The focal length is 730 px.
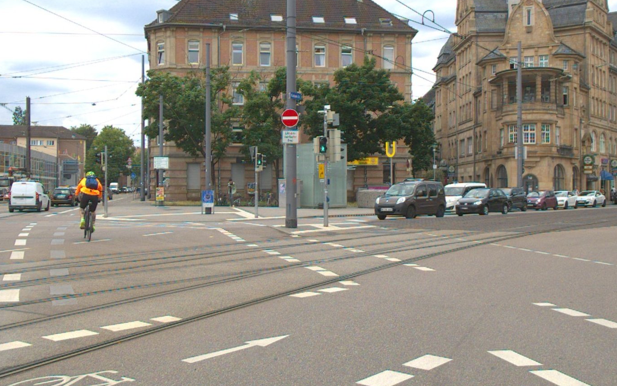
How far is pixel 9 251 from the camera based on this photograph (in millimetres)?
15937

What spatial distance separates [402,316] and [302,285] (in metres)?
2.61

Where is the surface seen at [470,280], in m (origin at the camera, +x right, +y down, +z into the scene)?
(2.53, 1.29, 11.52)

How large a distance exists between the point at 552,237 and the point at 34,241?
1430 centimetres

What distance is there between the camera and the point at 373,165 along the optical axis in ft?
227

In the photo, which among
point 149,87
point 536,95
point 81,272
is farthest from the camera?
point 536,95

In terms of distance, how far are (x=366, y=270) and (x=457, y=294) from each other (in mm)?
2601

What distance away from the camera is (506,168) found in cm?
7252

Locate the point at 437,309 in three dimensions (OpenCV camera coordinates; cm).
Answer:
(154, 132, 880)

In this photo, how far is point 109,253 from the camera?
15978mm

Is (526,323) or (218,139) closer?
(526,323)

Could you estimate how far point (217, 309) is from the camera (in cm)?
845

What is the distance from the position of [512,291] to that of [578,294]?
0.88 metres

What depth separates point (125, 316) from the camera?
7849 millimetres

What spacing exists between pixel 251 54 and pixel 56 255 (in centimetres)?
5396

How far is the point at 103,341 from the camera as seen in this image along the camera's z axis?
6.63 metres

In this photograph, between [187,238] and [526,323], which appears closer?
[526,323]

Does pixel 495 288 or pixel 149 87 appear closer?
pixel 495 288

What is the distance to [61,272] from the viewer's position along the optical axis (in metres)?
12.0

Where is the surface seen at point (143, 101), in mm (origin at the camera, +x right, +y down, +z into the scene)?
(-12680, -6736, 55566)

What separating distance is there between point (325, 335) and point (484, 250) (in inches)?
409

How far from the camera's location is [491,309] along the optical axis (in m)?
8.87

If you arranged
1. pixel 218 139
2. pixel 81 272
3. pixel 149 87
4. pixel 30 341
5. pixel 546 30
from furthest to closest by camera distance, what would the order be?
pixel 546 30 > pixel 218 139 > pixel 149 87 > pixel 81 272 > pixel 30 341
